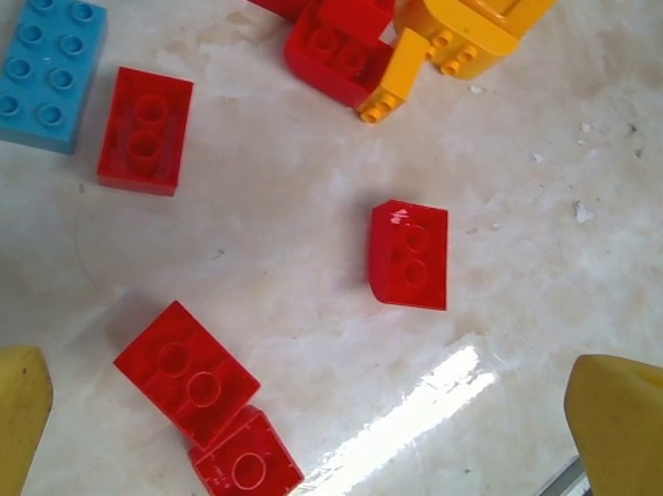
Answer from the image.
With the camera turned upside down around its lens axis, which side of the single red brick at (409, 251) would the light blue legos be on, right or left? right
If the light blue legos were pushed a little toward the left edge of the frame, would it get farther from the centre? yes
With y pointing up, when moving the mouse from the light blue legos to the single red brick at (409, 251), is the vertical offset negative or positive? negative
